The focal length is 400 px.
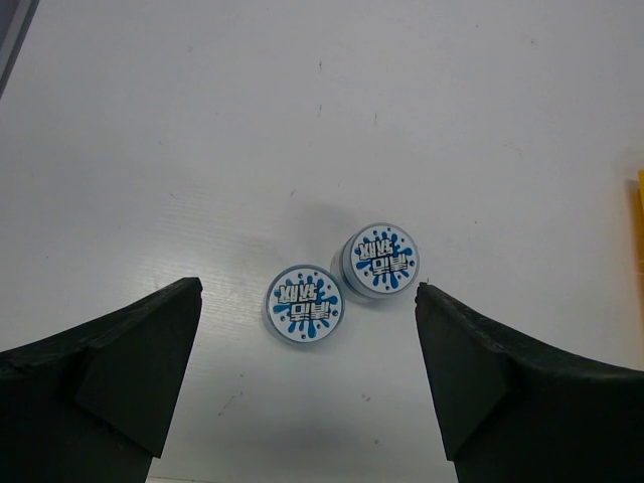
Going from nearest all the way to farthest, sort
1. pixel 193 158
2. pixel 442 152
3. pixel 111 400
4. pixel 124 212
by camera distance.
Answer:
pixel 111 400 → pixel 124 212 → pixel 193 158 → pixel 442 152

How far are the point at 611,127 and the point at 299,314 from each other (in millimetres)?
488

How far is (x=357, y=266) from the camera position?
0.328m

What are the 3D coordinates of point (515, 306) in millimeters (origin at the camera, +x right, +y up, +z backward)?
(209, -66, -423)

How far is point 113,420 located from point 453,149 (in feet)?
1.450

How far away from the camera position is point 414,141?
0.447 meters

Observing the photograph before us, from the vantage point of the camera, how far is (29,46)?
0.389m

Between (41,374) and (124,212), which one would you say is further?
(124,212)

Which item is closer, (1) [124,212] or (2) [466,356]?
(2) [466,356]

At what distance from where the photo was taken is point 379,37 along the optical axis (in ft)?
1.545

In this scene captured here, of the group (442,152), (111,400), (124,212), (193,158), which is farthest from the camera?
(442,152)

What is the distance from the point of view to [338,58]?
0.453 m

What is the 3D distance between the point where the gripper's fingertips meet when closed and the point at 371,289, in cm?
18.4

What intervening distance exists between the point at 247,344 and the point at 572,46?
568 millimetres

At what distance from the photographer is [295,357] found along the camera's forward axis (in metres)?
0.369

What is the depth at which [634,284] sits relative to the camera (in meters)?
0.459

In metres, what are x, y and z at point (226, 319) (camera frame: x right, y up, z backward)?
(-0.088, -0.069, -0.365)

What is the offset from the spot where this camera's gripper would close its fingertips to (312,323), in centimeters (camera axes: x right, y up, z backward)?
(-0.1, -4.5, -16.1)

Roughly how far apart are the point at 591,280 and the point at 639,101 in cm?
27.6

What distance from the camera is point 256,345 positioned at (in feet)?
1.196

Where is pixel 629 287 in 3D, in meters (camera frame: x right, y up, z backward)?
(0.359, -0.049, -0.456)

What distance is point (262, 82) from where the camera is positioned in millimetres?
428

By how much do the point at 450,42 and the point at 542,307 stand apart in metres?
0.337

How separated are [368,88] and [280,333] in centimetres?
30.1

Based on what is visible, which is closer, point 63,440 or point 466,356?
point 63,440

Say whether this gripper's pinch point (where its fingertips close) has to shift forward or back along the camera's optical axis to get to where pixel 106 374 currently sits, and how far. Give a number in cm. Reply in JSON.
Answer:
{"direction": "back", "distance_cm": 6.4}

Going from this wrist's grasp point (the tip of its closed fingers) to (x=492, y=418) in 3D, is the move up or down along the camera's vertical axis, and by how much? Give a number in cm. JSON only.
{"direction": "down", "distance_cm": 1.9}
